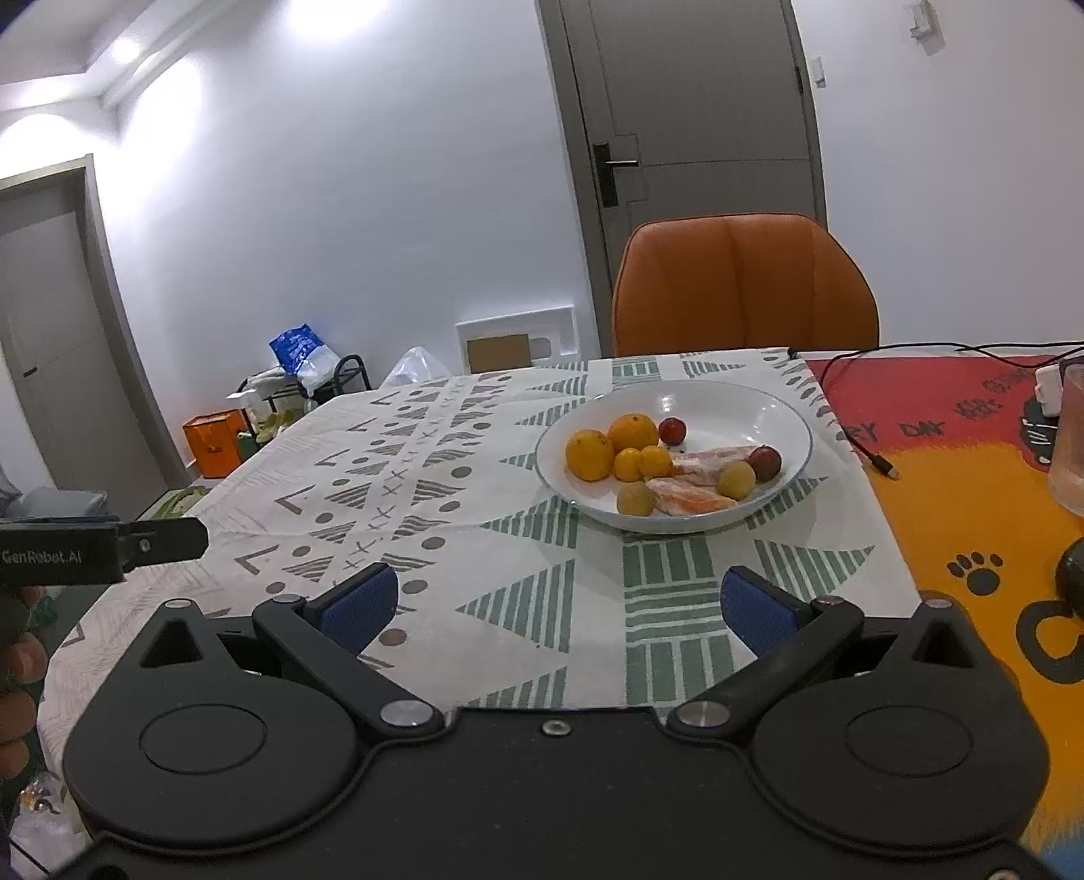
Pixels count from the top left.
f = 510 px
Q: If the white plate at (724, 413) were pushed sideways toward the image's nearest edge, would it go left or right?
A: Right
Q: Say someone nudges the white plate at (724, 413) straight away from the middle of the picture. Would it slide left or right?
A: Right
